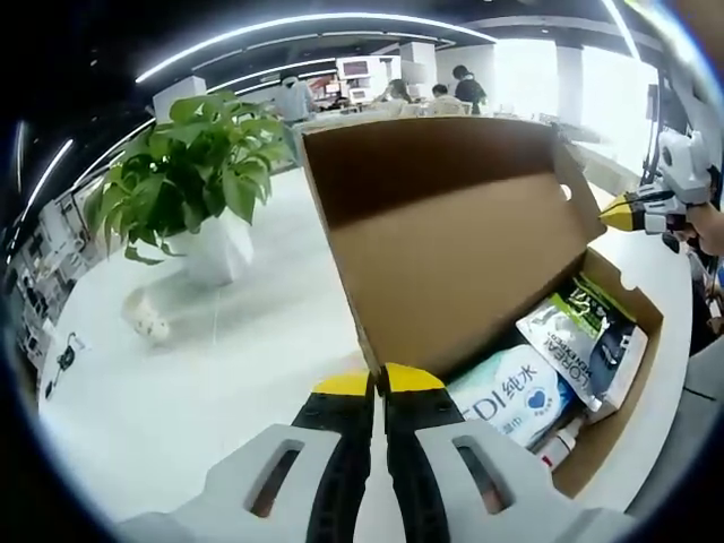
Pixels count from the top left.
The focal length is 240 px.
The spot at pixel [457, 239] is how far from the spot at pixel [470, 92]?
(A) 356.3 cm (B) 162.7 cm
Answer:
(A)
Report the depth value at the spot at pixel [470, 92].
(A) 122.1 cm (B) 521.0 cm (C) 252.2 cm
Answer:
(C)
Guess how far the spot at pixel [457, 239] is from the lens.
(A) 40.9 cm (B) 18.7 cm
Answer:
(B)
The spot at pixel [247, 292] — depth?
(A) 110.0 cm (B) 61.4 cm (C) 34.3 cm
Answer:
(C)
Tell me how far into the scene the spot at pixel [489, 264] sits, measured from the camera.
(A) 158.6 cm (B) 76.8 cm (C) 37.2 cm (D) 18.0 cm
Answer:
(D)
